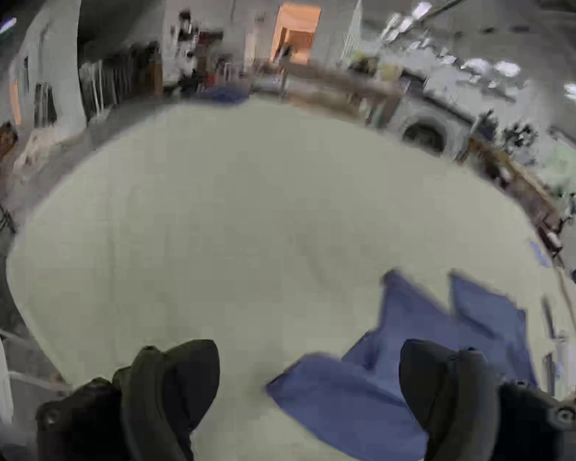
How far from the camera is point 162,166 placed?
36.9cm

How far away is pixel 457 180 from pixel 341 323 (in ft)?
2.417

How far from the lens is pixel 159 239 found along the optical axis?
274 millimetres

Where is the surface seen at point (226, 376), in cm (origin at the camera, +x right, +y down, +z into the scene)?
(-7.2, 15.8, 18.6)

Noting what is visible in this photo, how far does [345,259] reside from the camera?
304mm

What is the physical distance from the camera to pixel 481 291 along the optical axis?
30.4 cm

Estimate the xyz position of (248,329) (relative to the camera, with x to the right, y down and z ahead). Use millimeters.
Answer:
(-48, 115, 223)

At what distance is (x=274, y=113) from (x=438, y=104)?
1.212m

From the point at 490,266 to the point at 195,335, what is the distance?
64.0cm

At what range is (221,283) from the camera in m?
0.253

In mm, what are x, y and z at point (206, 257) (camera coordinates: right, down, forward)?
(-112, 36, 270)

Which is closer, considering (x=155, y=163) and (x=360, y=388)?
(x=360, y=388)

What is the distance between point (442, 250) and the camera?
0.356m

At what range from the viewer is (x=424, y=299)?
27.8 cm

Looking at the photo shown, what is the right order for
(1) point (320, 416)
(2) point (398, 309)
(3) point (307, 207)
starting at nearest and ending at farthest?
(1) point (320, 416) → (2) point (398, 309) → (3) point (307, 207)

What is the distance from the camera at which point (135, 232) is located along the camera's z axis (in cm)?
27.3

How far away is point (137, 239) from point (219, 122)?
1.280ft

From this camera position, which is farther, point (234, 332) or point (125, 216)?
point (125, 216)

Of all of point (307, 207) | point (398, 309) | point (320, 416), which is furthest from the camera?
point (307, 207)

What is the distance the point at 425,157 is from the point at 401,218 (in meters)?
0.467

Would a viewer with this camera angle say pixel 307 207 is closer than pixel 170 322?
No

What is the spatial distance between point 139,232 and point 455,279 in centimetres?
57.0

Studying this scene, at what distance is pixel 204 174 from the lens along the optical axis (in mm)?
370
